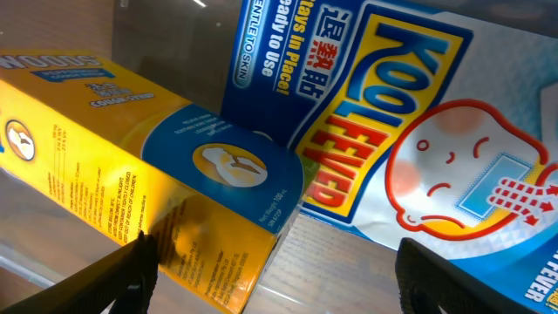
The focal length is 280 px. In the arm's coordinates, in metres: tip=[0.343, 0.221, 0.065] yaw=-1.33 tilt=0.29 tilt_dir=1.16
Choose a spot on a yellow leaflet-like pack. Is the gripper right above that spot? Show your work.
Yellow leaflet-like pack: pixel (148, 166)
Going straight down, the gripper lands at: (275, 259)
Gap right in the image ≈ -0.040 m
Gap up in the image ≈ 0.031 m
Image right, in the arm's axes = (cos(yaw), sin(yaw)) = (cos(-1.33), sin(-1.33)) = (0.238, -0.971)
Image up, in the arm's axes = (-sin(yaw), cos(yaw)) = (0.971, 0.238)
Move = gap right × image right + gap up × image up = -0.040 × (0.238, -0.971) + 0.031 × (0.971, 0.238) = (0.021, 0.046) m
Goal = tip + move = (0.343, 0.221) + (0.021, 0.046) = (0.364, 0.267) m
Distance to move = √(0.021² + 0.046²) = 0.051 m
Lined up (within 0.02 m)? 0.051 ≥ 0.02, so no
